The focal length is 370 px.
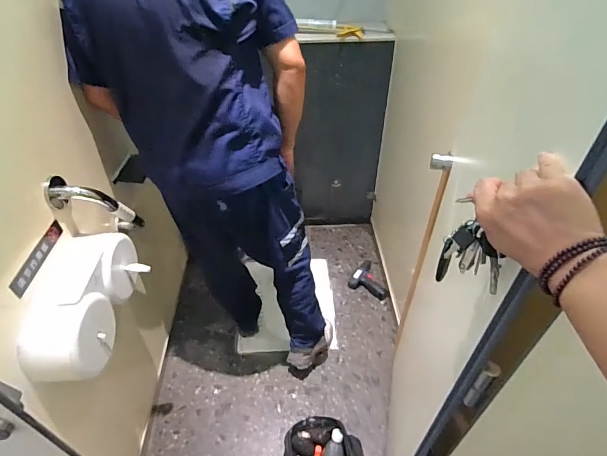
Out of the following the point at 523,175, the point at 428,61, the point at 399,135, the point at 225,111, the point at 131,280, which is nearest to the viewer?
the point at 523,175

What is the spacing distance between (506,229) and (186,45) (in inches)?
28.16

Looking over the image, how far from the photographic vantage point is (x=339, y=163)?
1715 mm

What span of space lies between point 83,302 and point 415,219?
1207mm

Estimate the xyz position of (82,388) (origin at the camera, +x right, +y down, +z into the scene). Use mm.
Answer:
(-564, 408, 945)

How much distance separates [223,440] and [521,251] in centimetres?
120.7

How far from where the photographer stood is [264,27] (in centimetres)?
84.3

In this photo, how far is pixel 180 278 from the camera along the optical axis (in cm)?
154.9

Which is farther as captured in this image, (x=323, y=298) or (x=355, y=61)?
(x=323, y=298)

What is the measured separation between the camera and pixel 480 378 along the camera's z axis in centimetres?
49.2

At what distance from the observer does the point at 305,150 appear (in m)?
1.682

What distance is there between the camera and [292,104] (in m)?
0.962

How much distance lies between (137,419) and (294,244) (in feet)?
2.432

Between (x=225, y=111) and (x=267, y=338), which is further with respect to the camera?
(x=267, y=338)

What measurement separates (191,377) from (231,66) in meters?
1.090

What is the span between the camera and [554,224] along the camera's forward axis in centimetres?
29.5

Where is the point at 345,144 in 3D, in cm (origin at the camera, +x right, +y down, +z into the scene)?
(19.0, -37.5, 165.5)

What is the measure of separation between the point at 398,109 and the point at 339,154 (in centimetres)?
32.5

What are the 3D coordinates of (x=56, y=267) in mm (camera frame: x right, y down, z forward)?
(-519, 83, 777)

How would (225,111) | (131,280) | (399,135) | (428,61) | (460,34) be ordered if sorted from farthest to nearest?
1. (399,135)
2. (428,61)
3. (460,34)
4. (131,280)
5. (225,111)

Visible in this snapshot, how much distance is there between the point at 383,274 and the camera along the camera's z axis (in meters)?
1.653

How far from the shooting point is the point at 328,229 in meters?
1.897

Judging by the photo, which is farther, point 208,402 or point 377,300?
point 377,300
